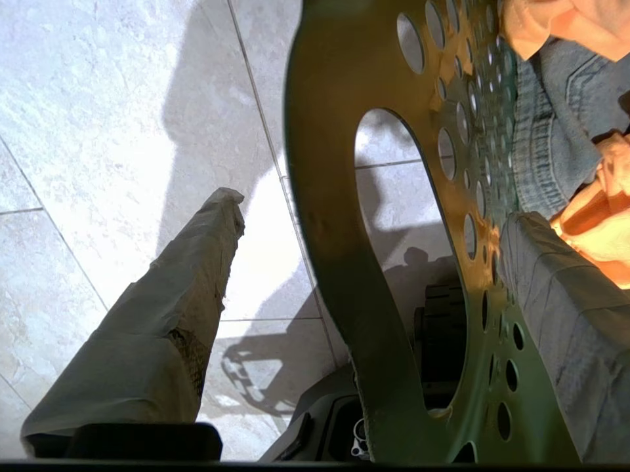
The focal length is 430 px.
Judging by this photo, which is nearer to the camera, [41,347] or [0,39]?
[0,39]

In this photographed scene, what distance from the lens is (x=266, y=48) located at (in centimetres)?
46.6

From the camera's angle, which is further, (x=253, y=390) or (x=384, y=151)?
(x=253, y=390)

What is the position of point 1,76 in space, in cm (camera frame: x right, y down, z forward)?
(-38.4, -19.6, 53.9)

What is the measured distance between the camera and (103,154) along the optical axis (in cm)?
56.8

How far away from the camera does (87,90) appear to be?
1.731 ft

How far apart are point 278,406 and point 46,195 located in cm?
47.2

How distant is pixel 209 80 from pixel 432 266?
35.1 cm

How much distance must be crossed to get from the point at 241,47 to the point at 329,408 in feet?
1.253

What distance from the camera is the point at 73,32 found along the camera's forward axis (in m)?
0.496

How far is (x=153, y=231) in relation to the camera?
2.025ft

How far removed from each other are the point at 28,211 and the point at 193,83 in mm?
343

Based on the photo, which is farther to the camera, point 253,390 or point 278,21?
point 253,390

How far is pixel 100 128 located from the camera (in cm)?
55.0

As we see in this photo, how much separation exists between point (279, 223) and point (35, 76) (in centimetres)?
34.2

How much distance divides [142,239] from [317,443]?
1.350ft

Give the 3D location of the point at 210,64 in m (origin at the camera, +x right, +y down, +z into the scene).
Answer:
(-0.117, -0.193, 0.486)

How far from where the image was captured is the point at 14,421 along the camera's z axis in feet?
3.128

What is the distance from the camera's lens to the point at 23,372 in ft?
2.809

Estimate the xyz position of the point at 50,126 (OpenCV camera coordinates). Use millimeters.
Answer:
(-341, -142, 562)

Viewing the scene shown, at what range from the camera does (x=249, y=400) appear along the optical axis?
27.95 inches
